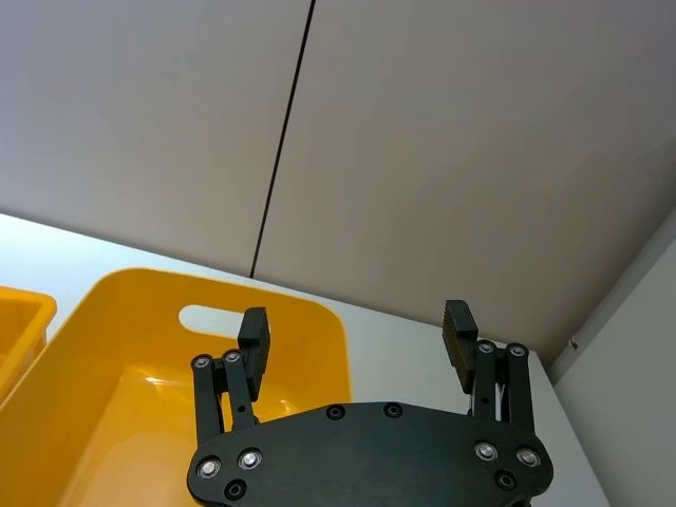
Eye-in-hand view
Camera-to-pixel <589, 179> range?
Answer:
47.2 centimeters.
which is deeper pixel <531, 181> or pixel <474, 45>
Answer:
Pixel <531, 181>.
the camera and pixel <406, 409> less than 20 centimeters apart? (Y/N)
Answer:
Y.
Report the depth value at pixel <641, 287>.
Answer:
52.7 centimeters.
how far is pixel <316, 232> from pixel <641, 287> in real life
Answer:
42.4 centimeters.
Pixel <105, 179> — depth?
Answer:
49.9 centimeters.
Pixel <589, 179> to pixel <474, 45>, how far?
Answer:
21.1 centimeters.
